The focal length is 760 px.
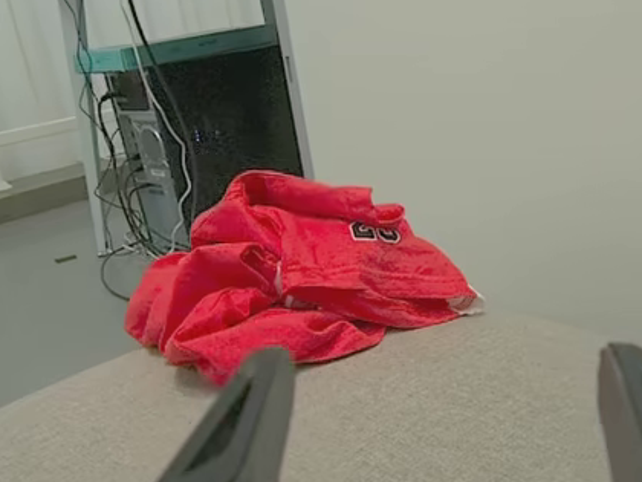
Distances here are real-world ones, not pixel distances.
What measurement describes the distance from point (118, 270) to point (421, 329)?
5.381ft

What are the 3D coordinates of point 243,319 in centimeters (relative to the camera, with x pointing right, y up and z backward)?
(-4.7, -4.9, -48.0)

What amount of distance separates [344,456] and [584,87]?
0.477 meters

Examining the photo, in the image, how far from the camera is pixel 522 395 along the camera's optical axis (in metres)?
0.393

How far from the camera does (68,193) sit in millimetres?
2758

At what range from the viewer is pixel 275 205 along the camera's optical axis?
0.536 m

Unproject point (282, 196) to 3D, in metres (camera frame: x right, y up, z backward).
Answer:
(-0.026, 0.031, -0.532)

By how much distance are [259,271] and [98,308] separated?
1.386 m

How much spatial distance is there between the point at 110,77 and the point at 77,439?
1.616m

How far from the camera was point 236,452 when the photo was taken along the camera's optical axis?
8.7 cm

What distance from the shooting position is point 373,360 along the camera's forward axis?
0.463 meters

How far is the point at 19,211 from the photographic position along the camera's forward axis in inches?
106.14

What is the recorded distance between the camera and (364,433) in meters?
0.378

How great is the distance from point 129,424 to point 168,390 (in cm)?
3.6

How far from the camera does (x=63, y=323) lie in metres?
1.759

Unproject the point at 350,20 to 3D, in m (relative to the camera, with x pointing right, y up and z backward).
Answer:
(0.037, 0.267, -0.914)

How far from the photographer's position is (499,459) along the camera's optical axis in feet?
1.102
